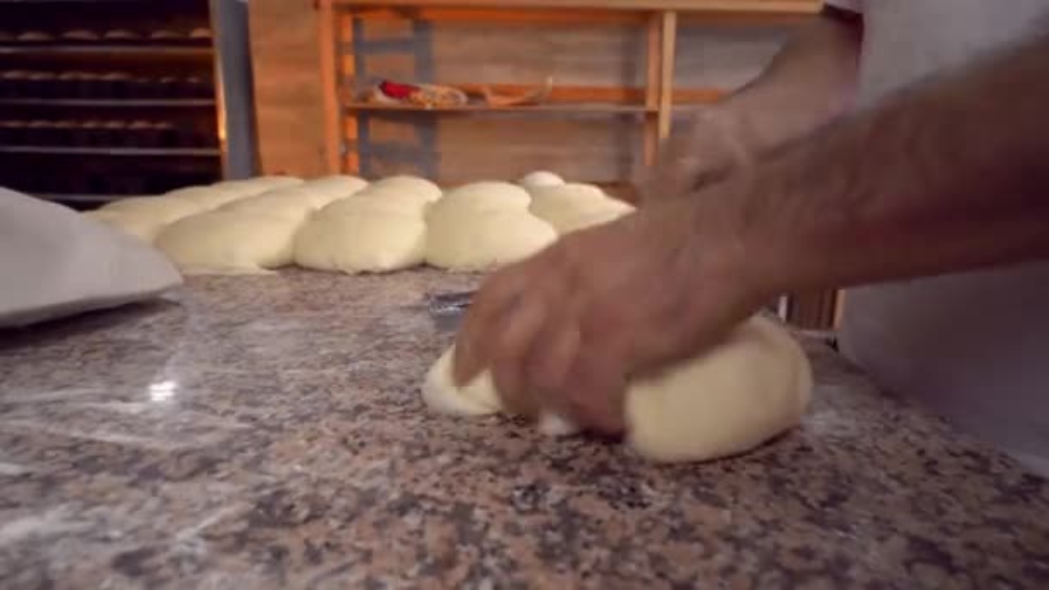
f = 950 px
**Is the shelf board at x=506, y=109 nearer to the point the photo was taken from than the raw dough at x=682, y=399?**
no

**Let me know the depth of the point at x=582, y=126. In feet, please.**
About 7.8 feet.

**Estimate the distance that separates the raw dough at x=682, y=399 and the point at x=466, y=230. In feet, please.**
Around 1.9 feet, point to point.

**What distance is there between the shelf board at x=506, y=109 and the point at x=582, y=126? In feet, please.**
Looks like 0.9 feet.

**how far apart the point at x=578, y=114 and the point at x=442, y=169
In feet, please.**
My estimate is 1.2 feet.

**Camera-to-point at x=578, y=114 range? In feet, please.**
About 7.7 feet from the camera.

